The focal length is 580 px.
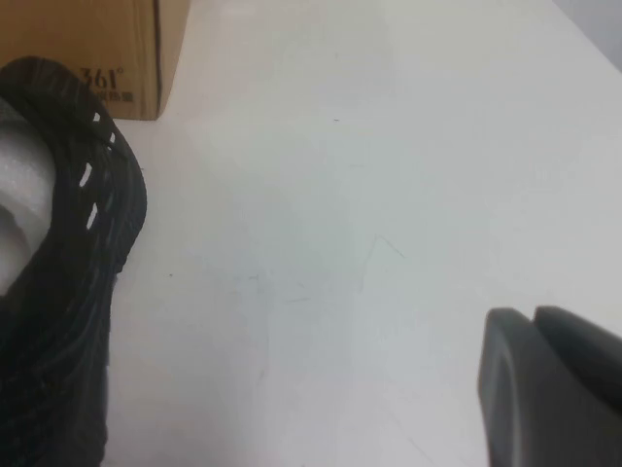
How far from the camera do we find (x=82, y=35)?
313 mm

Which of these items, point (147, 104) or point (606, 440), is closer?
point (606, 440)

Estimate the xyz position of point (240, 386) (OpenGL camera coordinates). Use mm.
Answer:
(-27, -63, -251)

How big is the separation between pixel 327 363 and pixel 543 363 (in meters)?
0.181

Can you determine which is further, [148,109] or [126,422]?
[148,109]

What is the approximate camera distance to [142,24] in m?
0.317

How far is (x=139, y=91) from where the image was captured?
1.125 feet

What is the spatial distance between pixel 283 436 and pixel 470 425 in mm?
80

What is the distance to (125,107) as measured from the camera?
34.8cm

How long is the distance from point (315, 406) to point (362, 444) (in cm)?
2.5

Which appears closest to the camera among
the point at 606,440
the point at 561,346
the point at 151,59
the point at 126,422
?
the point at 606,440

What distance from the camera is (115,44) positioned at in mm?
320

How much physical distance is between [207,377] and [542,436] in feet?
0.646

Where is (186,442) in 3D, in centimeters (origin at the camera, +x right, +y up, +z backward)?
(-4.5, -7.8, -22.6)

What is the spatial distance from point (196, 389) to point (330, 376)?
59mm

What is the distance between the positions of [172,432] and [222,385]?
0.096 feet

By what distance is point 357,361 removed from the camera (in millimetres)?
269

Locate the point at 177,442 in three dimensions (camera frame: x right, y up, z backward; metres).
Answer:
(-0.048, -0.078, -0.227)

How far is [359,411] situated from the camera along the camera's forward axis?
0.248m

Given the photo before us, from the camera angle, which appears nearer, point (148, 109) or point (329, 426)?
point (329, 426)

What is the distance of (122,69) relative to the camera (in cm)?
33.1

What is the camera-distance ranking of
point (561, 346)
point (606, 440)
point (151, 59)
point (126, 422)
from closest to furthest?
point (606, 440)
point (561, 346)
point (126, 422)
point (151, 59)

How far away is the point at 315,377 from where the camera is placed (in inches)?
10.22
